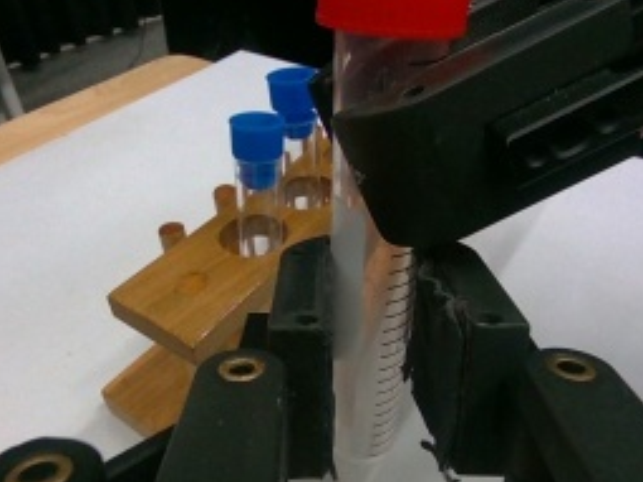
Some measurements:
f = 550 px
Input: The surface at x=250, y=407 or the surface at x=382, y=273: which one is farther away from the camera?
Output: surface at x=382, y=273
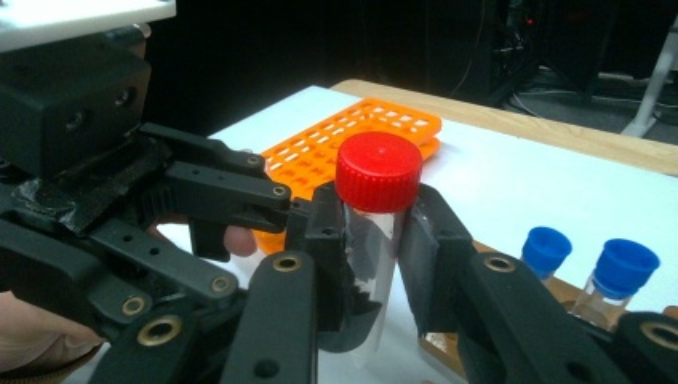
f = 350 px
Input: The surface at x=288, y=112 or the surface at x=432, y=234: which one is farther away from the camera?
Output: surface at x=288, y=112
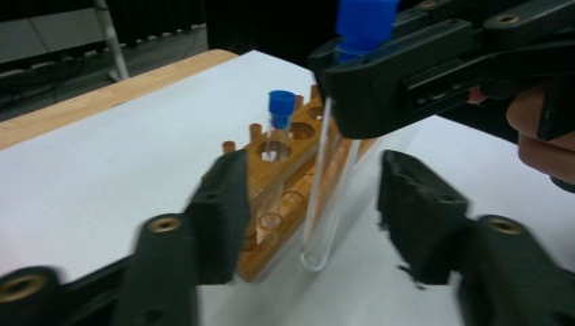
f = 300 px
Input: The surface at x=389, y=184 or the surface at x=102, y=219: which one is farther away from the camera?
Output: surface at x=102, y=219
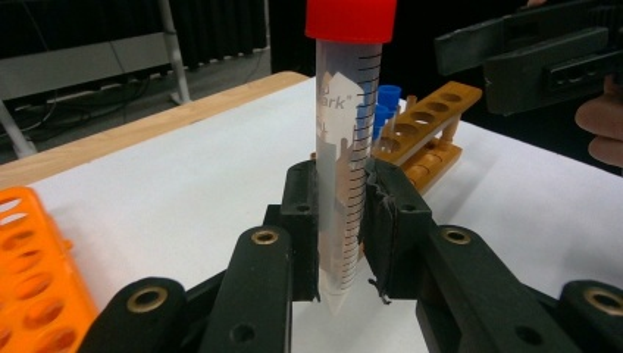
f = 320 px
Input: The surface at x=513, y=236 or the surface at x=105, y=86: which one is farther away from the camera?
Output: surface at x=105, y=86
